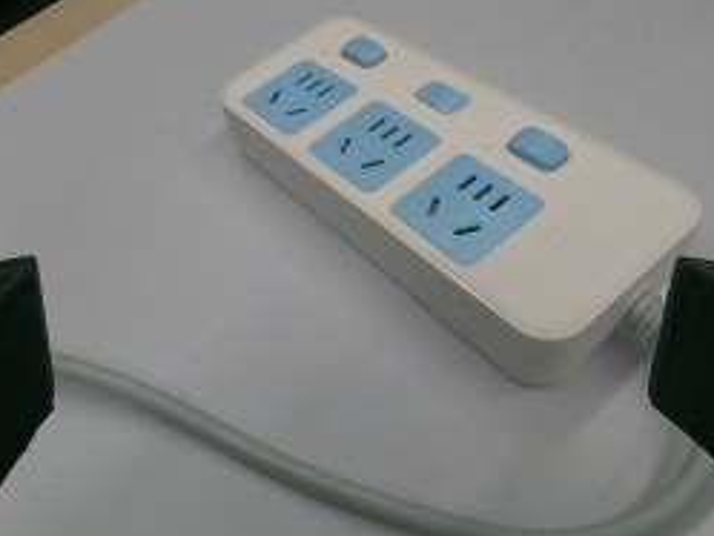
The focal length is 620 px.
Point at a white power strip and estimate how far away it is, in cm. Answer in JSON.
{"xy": [526, 227], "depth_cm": 18.2}
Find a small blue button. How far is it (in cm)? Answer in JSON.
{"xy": [437, 93], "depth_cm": 22.3}
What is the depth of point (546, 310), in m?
0.17
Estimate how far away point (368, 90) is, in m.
0.23
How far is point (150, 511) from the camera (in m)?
0.18
